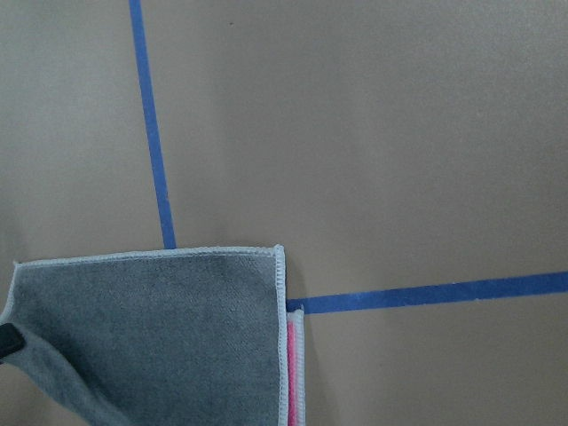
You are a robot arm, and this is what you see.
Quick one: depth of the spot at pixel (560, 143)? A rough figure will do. 20 cm
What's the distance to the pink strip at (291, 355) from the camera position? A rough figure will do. 25 cm
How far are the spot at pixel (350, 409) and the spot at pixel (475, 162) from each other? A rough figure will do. 16 cm
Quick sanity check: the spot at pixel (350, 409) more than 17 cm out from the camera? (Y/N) Y
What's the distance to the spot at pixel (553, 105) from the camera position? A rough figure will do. 20 cm
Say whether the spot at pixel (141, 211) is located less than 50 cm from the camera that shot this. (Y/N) Y
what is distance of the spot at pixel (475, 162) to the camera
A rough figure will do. 22 cm
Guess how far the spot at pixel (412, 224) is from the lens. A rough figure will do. 23 cm
